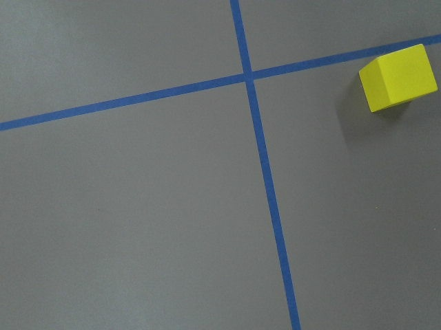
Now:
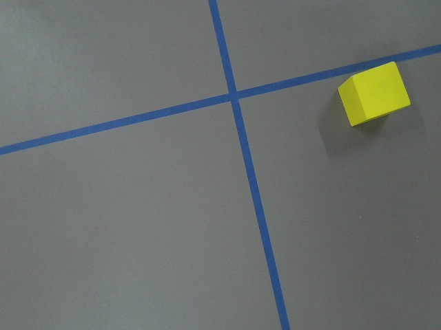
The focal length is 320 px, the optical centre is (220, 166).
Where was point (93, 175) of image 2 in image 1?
[98, 156]
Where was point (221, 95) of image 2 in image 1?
[235, 75]
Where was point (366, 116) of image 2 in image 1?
[391, 101]
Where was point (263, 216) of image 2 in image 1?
[275, 203]
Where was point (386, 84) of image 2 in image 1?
[413, 68]
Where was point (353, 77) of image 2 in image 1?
[378, 59]
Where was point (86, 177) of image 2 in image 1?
[90, 157]
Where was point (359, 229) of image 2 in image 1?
[374, 220]
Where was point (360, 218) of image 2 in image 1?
[376, 208]
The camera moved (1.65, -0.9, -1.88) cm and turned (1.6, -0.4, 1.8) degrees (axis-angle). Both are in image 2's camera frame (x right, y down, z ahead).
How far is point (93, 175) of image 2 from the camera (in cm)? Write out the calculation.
Same point in image 1: (98, 156)
Lens distortion: small
Corrected for the turn = (98, 156) rotated by (-1.6, 0.4, -1.8) degrees = (100, 169)
Disparity in x = 100 - 93 = 7 px, too small to triangulate
Depth by eye ≈ 41.0 cm
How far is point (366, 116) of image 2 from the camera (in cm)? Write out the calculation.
Same point in image 1: (391, 101)
Lens distortion: small
Corrected for the turn = (391, 101) rotated by (-1.6, 0.4, -1.8) degrees = (391, 105)
Disparity in x = 391 - 366 = 25 px
Pixels from centre = 391 - 220 = 171 px
Depth = (focal length * move right - pixels from centre * move ahead) / disparity = (320 * 1.65 - 171 * (-1.88)) / 25 = (528 - (-321.48)) / 25 = 849.48 / 25 = 34.0 cm
